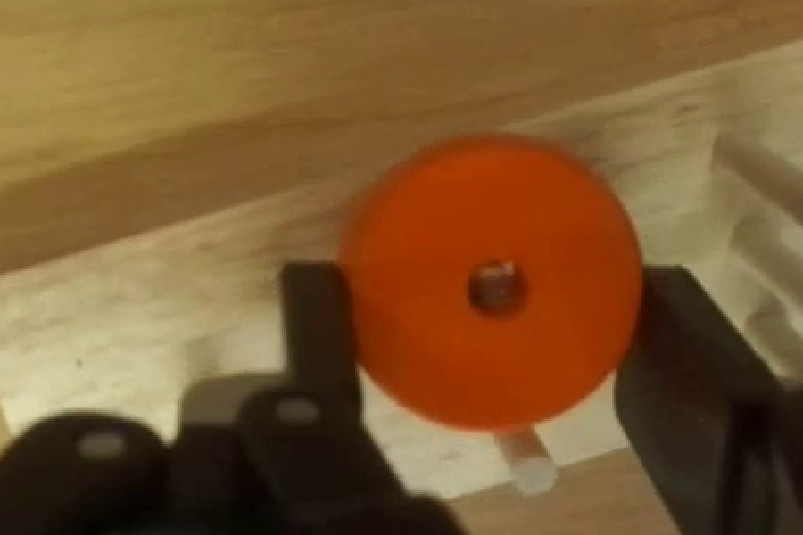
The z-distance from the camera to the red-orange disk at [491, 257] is 150 millimeters.
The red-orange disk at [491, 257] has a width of 33 millimeters.
